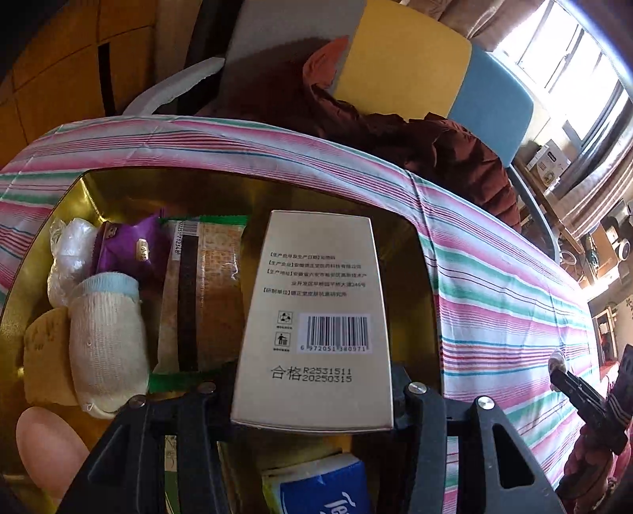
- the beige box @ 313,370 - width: 5.1 cm.
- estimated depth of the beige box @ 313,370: 7.4 cm.
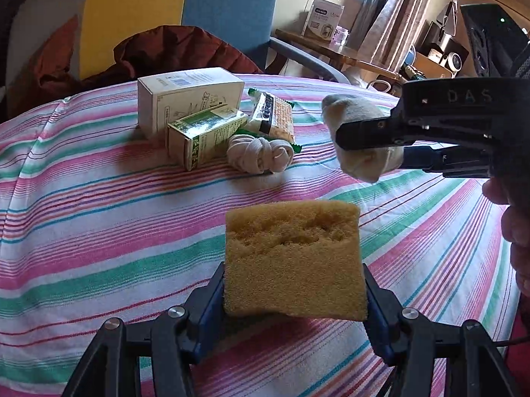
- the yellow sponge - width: 6.0 cm.
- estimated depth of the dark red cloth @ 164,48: 35.9 cm.
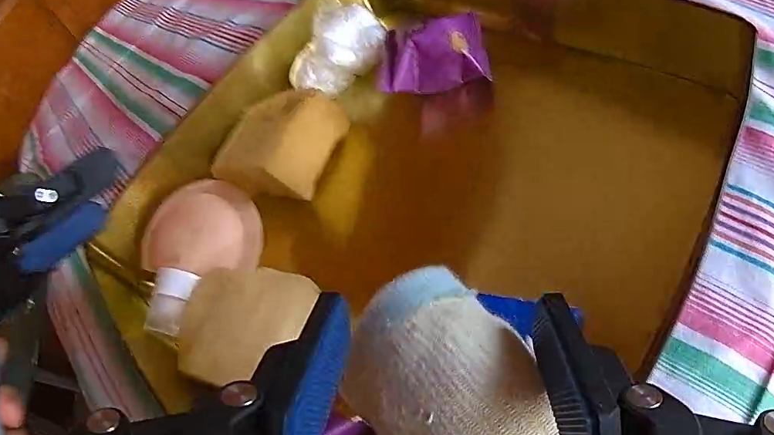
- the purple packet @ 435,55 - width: 3.9 cm.
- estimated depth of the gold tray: 22.1 cm.
